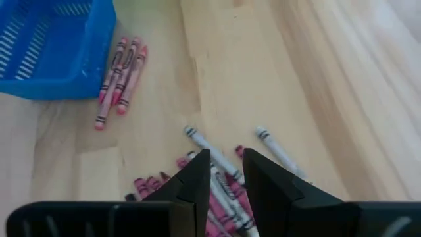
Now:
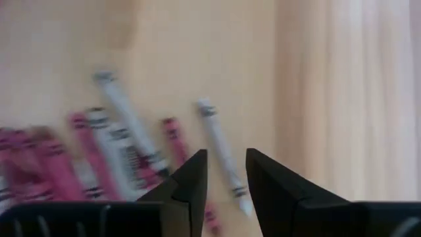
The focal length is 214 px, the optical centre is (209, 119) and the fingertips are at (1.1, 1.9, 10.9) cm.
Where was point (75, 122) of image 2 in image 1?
[181, 163]
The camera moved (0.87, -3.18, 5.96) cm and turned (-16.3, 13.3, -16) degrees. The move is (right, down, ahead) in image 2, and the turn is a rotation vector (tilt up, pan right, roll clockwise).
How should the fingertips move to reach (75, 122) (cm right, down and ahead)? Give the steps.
Match in image 1: (181, 163)
Lens distortion: small
Without the rotation = (181, 163) rotated by (16.3, -13.3, 16) degrees = (126, 86)
Disparity in x = 126 - 75 = 51 px
Pixels from centre = 126 - 209 = -83 px
Depth = (focal length * move right - pixels from centre * move ahead) / disparity = (214 * 0.87 - (-83) * 5.96) / 51 = (186.18 - (-494.68)) / 51 = 680.86 / 51 = 13.4 cm
Right of the camera = (x - centre x) * depth / focal length = (75 - 209) * 13.4 / 214 = -8.4 cm
Down from the camera = (y - centre y) * depth / focal length = (122 - 119) * 13.4 / 214 = 0.2 cm
Offset = (right, down, depth) - fingertips = (-8.4, 0.2, 13.4) - (1.1, 1.9, 10.9) = (-9.5, -1.7, 2.5) cm
Between the fingers? no
